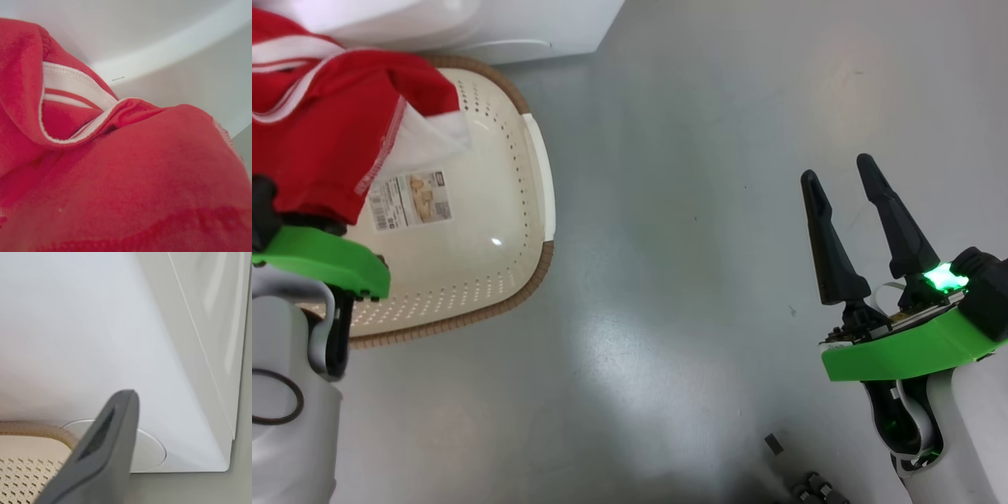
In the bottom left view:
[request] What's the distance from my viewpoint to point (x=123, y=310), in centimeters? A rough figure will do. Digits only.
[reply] 28
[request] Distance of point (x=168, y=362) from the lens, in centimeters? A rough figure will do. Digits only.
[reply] 31
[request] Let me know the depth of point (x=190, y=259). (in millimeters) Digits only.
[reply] 335
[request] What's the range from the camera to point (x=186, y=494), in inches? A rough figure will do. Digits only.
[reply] 18
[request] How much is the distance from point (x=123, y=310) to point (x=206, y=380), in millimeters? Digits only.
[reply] 120
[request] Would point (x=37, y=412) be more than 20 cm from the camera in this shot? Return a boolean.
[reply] true
